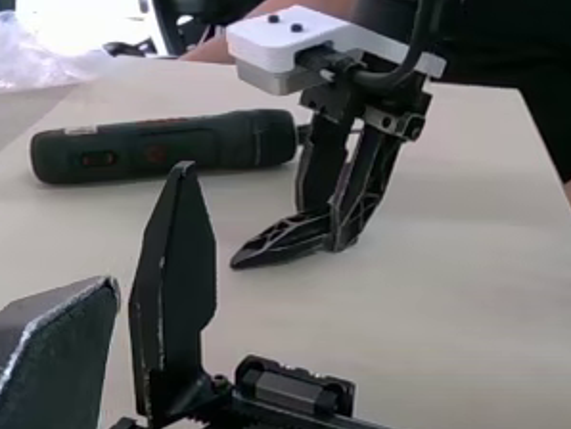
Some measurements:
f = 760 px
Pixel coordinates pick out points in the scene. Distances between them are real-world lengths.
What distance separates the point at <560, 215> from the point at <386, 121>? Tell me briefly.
Looks like 15.9 centimetres.
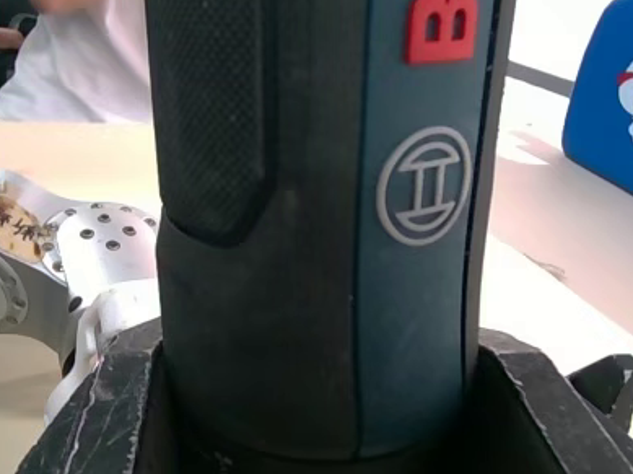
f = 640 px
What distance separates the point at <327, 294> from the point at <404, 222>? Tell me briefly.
Looks like 1.0 centimetres.
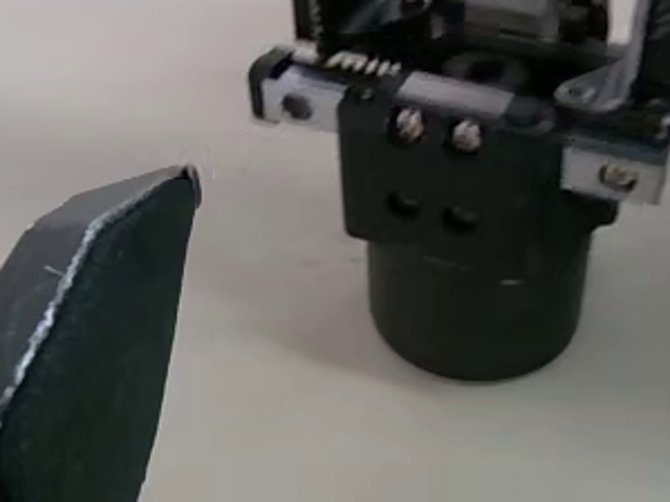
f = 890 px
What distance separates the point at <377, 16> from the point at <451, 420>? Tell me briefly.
Looks like 8.0 centimetres.
